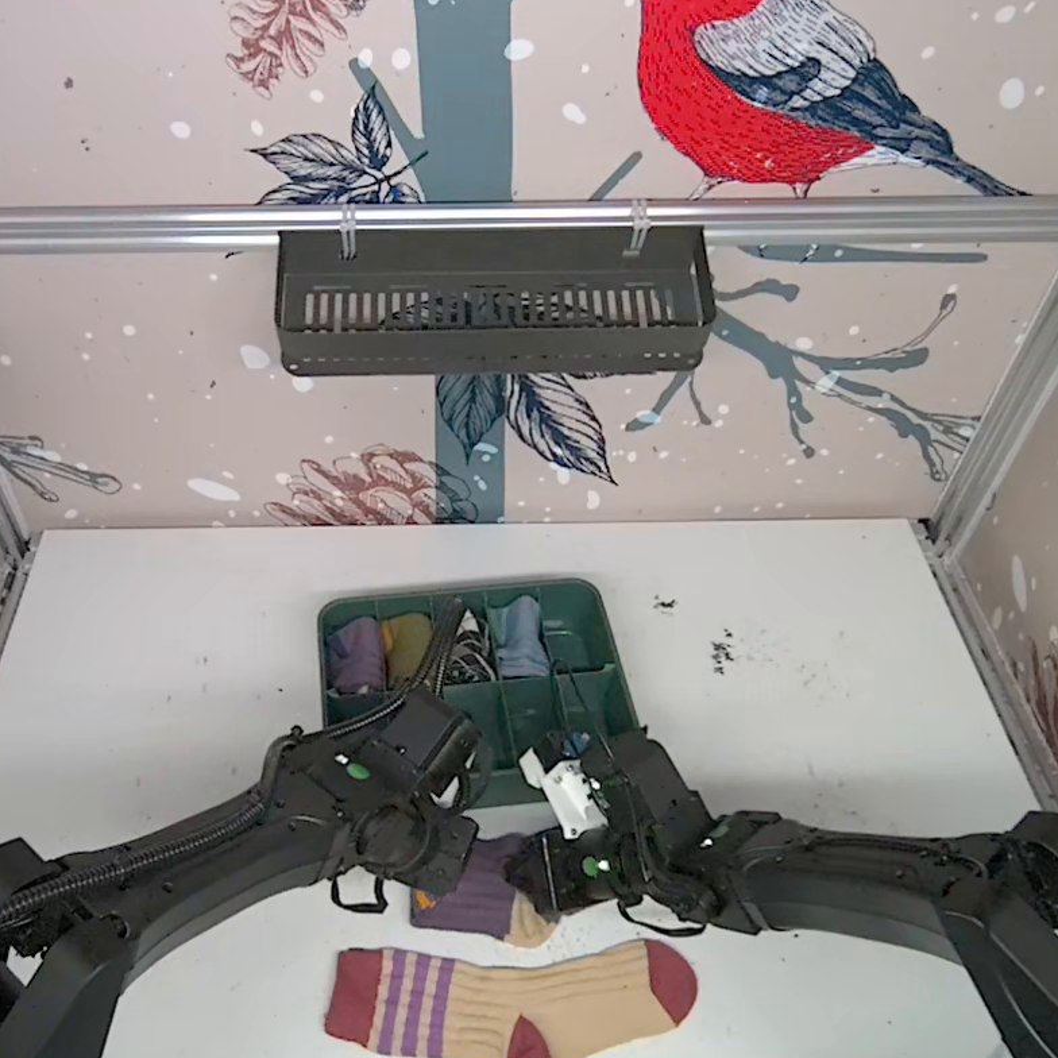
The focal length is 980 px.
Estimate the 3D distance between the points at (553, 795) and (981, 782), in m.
0.493
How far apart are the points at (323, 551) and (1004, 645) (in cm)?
82.9
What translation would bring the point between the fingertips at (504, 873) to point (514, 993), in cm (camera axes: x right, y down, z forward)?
0.7, 9.5, -3.9
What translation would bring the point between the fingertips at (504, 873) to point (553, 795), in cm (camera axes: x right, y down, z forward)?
3.9, -8.2, -5.7
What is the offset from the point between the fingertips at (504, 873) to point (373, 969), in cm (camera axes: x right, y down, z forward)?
-11.8, 7.8, -2.8
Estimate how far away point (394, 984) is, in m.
0.862
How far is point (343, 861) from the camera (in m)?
0.613
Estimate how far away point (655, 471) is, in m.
1.214
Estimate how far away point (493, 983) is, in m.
0.863
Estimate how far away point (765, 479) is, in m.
1.223
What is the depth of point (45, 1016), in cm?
43.7
